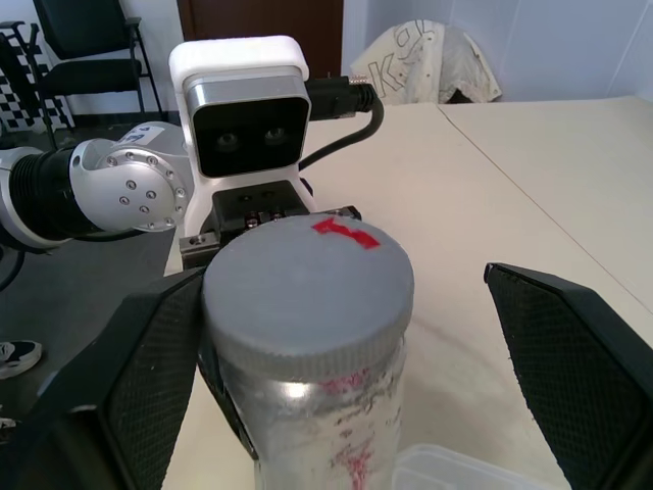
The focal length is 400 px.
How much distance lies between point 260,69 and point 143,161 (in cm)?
12.1

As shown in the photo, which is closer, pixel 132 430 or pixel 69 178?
pixel 132 430

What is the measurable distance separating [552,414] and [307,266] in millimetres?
57

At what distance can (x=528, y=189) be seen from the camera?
1.577 ft

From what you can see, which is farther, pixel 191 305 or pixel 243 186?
pixel 243 186

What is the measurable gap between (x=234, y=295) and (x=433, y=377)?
0.743ft

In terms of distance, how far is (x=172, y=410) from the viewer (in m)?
0.075

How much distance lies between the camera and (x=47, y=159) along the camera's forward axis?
0.770 feet

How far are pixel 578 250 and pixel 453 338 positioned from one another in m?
0.186

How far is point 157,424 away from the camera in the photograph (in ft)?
0.225

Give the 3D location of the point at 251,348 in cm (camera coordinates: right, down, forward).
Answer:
(-1.4, 2.0, 7.7)

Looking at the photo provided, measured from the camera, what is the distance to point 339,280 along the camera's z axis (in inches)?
3.49

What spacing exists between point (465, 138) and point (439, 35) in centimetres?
87.3

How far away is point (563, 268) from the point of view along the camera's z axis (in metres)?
0.369

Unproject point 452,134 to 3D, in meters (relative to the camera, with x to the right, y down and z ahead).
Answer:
(0.195, -0.162, 0.602)

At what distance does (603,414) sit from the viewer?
0.204 feet

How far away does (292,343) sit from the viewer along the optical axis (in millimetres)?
76

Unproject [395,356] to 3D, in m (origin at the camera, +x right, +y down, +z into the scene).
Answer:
(0.016, 0.025, 0.088)

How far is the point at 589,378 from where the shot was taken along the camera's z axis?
0.065 m

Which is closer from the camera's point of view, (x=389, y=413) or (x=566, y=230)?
(x=389, y=413)

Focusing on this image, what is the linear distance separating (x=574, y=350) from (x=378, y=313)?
0.035m

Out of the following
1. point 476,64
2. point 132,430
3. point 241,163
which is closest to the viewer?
point 132,430

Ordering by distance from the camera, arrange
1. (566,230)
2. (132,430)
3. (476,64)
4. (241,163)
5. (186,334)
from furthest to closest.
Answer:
(476,64) → (566,230) → (241,163) → (186,334) → (132,430)
